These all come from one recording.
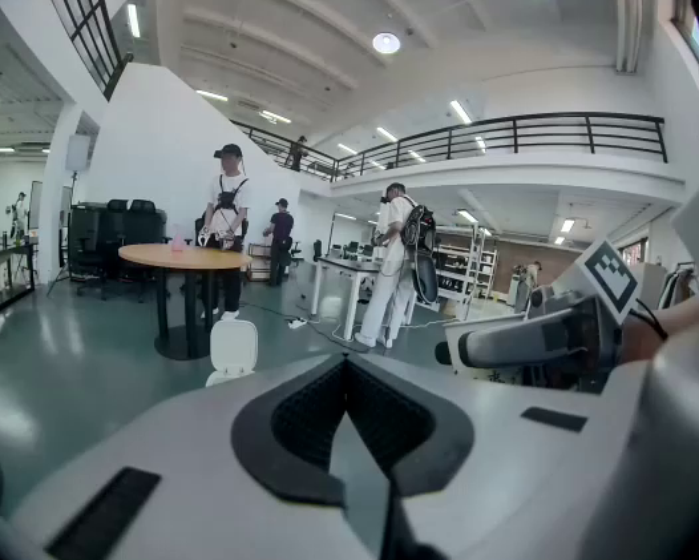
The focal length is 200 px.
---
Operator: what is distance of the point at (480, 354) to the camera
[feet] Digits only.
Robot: 0.4
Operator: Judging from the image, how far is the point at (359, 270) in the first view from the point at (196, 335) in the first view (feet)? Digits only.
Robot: 4.7
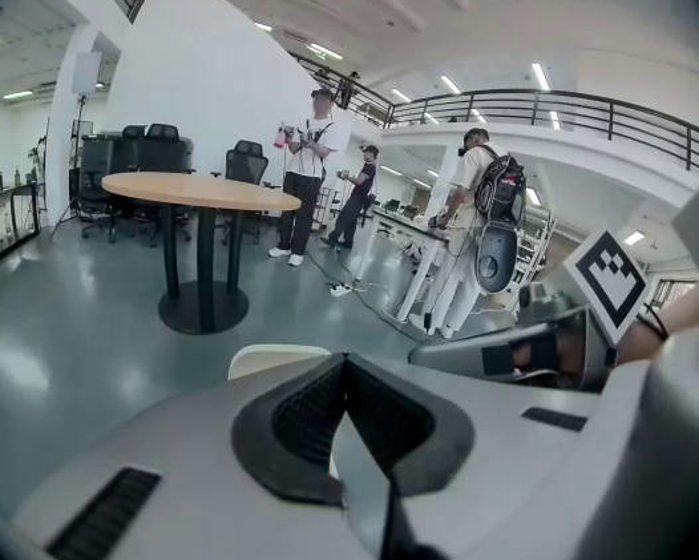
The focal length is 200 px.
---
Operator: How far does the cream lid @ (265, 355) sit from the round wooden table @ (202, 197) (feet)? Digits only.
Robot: 1.7
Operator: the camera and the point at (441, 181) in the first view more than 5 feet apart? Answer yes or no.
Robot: yes
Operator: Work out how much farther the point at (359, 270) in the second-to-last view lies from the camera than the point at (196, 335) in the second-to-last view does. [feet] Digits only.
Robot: 2.1
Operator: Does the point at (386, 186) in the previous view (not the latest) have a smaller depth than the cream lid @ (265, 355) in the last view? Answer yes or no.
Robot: no
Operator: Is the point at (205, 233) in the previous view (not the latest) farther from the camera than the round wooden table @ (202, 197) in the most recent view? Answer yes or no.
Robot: yes
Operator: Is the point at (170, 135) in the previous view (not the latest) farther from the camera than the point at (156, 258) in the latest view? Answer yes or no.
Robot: yes
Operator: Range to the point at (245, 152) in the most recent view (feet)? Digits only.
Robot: 6.2
